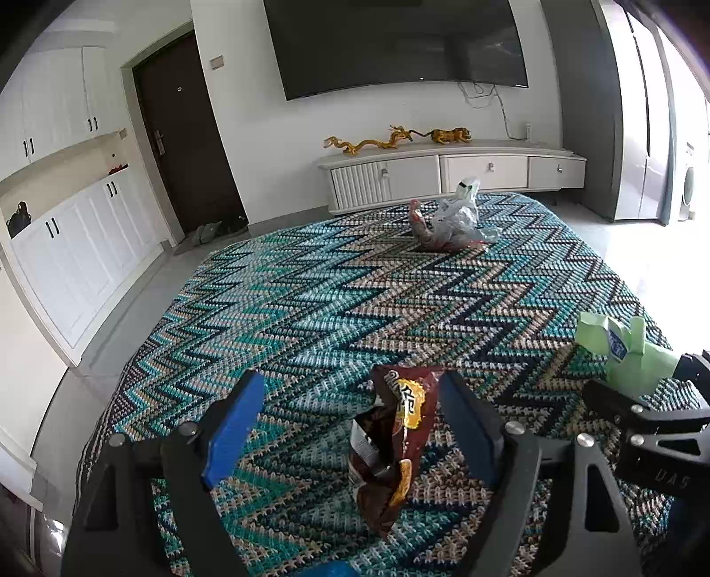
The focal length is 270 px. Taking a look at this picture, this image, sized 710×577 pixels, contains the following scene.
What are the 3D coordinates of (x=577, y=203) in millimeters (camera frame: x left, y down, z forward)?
(-1646, -694, 1385)

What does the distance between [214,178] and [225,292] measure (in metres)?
2.199

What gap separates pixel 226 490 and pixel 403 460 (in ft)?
0.391

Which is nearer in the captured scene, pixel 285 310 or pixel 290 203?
pixel 285 310

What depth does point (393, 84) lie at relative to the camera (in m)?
1.199

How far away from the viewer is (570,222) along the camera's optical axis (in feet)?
3.939

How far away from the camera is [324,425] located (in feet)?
0.542

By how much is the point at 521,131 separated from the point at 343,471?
82.51 inches

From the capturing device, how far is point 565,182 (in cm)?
127.8

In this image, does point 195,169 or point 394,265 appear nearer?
point 394,265

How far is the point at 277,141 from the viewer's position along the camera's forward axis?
1.388m

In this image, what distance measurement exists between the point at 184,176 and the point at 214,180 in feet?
1.131

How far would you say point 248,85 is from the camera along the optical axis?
3.795ft

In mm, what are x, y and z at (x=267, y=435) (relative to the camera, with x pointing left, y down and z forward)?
(58, 93, 164)

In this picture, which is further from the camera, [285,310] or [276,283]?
[276,283]

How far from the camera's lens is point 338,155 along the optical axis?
4.571 feet

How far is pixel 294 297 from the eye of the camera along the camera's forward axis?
0.926ft

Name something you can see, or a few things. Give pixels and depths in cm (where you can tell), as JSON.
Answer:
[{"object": "dark door", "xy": [187, 147], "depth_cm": 178.2}, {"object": "brown snack wrapper", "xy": [391, 444]}, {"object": "white TV cabinet", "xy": [448, 173], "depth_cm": 130.9}, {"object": "clear plastic trash bag", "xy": [453, 222]}]
